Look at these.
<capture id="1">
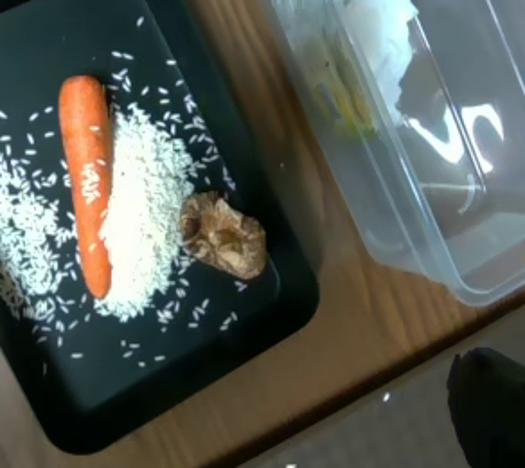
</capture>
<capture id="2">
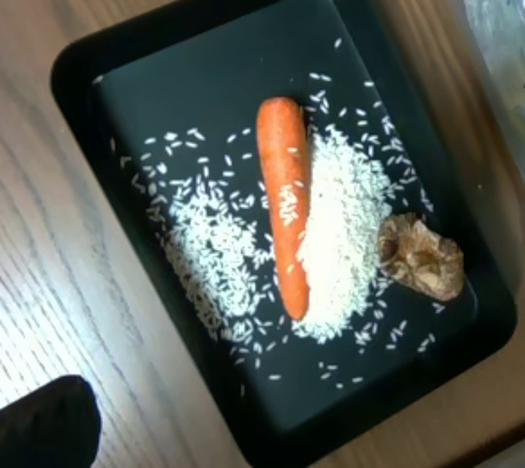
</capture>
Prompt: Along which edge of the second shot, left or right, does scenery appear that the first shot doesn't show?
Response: Left.

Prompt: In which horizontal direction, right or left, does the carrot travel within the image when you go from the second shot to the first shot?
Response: Left.

